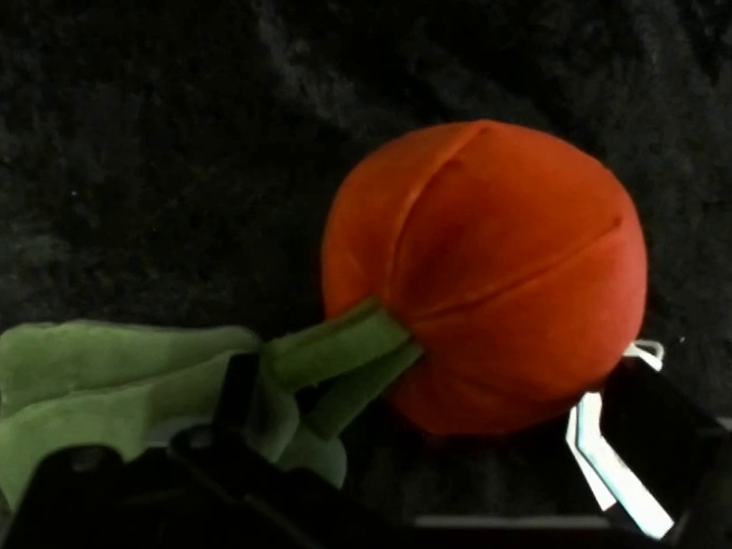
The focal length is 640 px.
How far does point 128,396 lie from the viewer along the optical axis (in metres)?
0.151

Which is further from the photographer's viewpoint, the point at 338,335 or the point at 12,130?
the point at 12,130

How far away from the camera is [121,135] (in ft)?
0.624

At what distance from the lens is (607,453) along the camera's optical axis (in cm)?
19.2

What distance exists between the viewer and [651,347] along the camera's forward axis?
20.7 centimetres

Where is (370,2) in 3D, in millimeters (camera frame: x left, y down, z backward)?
(-1, -85, -203)

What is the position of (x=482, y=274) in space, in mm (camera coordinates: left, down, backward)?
(-24, 0, -135)

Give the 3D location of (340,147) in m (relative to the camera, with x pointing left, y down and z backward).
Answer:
(0.008, -0.039, -0.199)

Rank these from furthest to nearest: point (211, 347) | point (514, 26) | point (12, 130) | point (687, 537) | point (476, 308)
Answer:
point (514, 26) > point (12, 130) > point (211, 347) > point (476, 308) > point (687, 537)

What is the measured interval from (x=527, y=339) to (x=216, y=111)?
11.7 cm

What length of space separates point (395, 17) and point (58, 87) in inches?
4.16

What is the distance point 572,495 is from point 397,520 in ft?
0.178

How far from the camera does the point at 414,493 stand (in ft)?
0.640

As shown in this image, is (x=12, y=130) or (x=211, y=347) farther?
(x=12, y=130)

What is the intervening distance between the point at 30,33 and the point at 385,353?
0.146m

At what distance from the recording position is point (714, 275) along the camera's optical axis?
0.695 ft

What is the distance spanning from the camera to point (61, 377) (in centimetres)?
16.1

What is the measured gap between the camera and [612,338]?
0.463 ft

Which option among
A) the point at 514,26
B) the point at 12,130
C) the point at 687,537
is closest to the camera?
the point at 687,537

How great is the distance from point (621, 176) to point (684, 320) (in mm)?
49

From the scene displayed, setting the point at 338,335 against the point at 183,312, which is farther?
the point at 183,312

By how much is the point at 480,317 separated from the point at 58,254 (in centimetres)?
12.7

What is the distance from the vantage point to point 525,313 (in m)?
0.135
